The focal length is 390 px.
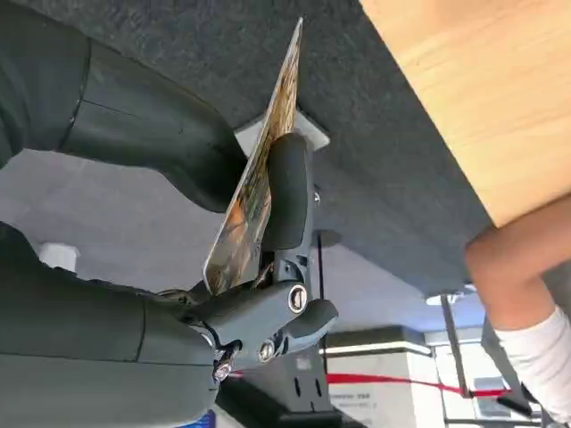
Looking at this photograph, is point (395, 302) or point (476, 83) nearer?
point (476, 83)

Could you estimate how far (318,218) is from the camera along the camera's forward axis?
7.598 feet

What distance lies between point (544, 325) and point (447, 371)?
5.63 meters

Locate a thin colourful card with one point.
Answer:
(258, 169)

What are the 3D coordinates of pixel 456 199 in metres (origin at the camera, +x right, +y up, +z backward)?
(0.918, 0.079, -2.150)

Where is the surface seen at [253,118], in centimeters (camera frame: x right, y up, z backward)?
(-12.4, 36.8, -148.1)

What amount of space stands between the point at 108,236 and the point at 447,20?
2576 mm

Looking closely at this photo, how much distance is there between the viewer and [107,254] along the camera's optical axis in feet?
9.05

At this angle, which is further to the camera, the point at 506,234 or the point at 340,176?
the point at 340,176

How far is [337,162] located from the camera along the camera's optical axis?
178.6 centimetres

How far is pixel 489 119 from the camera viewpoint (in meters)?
0.34

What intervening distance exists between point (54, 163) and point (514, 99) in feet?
6.15

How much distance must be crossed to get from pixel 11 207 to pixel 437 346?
554.7 cm

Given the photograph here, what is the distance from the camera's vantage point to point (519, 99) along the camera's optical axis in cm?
32.2

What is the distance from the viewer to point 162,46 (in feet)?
3.83

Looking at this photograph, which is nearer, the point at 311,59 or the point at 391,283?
the point at 311,59

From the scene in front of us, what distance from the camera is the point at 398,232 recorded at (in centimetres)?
253.4

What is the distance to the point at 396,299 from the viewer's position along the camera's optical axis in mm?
4137
